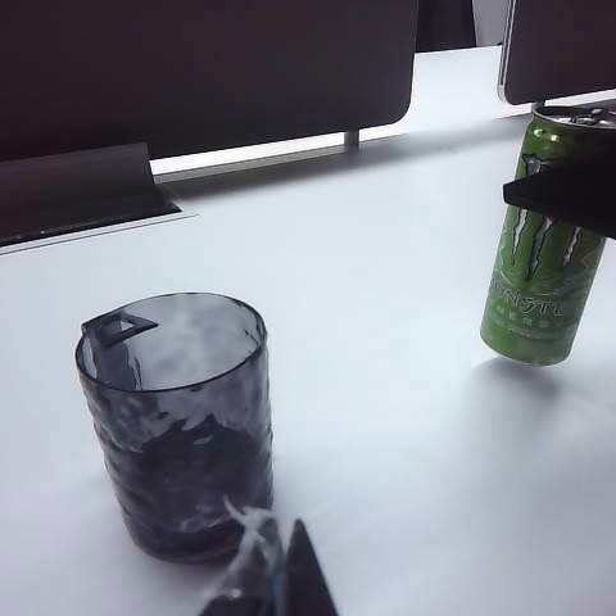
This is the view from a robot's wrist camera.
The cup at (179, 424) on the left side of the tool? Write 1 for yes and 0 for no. 1
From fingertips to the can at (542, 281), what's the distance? approx. 269 millimeters
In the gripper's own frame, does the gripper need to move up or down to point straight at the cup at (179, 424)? down
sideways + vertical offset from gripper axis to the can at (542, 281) 122 millimeters right; 66 millimeters down
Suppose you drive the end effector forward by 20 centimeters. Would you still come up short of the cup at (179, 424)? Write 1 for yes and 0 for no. 0
